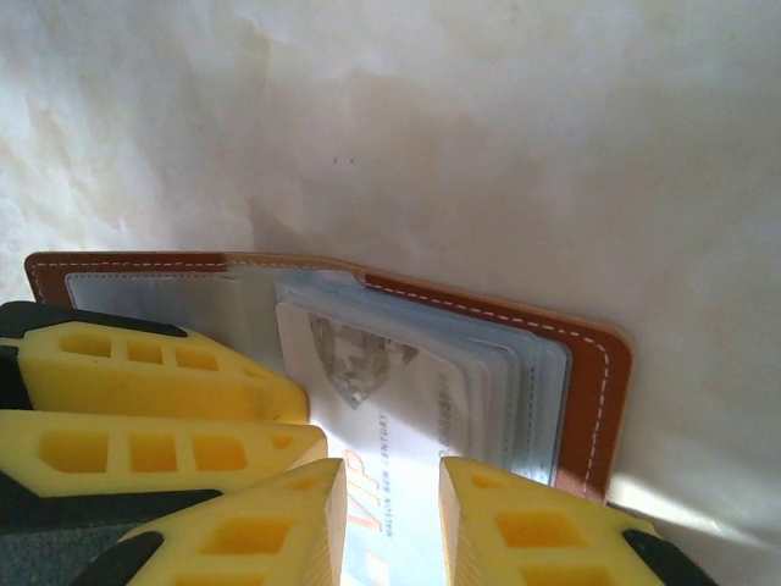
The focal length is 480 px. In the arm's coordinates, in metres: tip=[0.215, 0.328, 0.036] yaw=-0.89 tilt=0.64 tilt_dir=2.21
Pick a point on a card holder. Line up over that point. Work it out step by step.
Card holder: pixel (232, 304)
Where the gripper would land: (426, 446)
Offset right in the picture ≈ -0.062 m
Offset up in the picture ≈ 0.016 m
Picture right, in the arm's axes = (cos(yaw), sin(yaw)) = (cos(-0.89), sin(-0.89)) = (0.629, -0.777)
Picture up, in the arm's axes = (-sin(yaw), cos(yaw)) = (0.777, 0.629)
Move = offset right × picture right + offset up × picture up = -0.062 × (0.629, -0.777) + 0.016 × (0.777, 0.629) = (-0.027, 0.058) m
Target = tip + move = (0.215, 0.328) + (-0.027, 0.058) = (0.188, 0.386) m
Distance to move = √((-0.027)² + 0.058²) = 0.064 m
Lined up before moving (within 0.02 m)? 0.064 ≥ 0.02, so no
